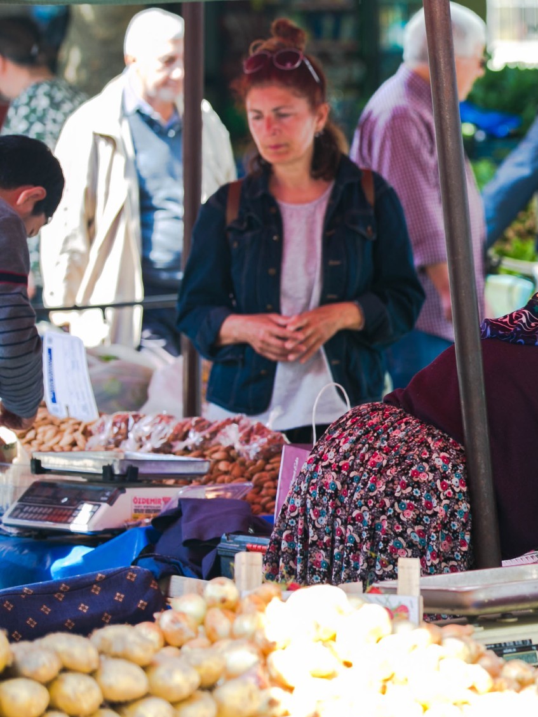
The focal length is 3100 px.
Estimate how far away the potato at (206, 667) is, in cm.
398.9
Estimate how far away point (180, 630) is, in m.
4.32
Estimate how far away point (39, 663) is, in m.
3.71
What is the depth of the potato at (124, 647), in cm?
396.7
